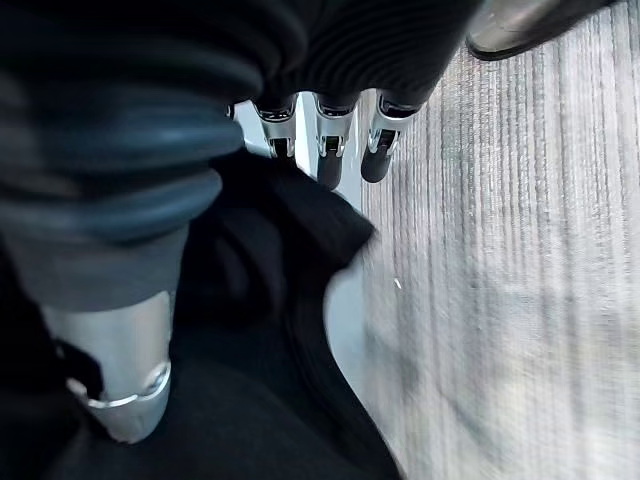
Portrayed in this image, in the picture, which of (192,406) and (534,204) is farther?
(534,204)

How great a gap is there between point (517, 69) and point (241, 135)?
36.1 cm

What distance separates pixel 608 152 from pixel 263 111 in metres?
0.335

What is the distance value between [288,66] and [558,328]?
1.163ft

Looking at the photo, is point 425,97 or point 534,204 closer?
point 425,97

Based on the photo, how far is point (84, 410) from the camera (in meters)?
0.084

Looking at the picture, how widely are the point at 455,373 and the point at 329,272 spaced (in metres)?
0.260

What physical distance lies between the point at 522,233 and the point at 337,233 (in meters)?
0.256

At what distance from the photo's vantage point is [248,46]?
2.38 inches

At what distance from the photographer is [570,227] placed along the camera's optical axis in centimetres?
29.9

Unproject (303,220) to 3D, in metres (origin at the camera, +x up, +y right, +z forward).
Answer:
(0.016, -0.001, 0.145)

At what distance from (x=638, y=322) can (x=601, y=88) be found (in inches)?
8.59

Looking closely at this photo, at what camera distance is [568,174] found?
0.299m

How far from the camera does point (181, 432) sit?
0.363ft

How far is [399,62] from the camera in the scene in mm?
86

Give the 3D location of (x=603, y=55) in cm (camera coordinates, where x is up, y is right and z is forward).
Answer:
(18.7, 27.7, 28.6)

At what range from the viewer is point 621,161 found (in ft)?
0.934

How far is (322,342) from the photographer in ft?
0.495

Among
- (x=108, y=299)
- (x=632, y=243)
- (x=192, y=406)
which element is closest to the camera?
(x=108, y=299)

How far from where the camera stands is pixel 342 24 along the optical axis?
7.0 cm

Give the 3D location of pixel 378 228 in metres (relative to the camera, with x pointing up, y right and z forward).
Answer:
(0.031, 0.083, 0.357)

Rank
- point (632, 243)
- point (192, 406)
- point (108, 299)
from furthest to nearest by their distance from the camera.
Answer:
point (632, 243) → point (192, 406) → point (108, 299)

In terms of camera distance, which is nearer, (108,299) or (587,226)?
(108,299)
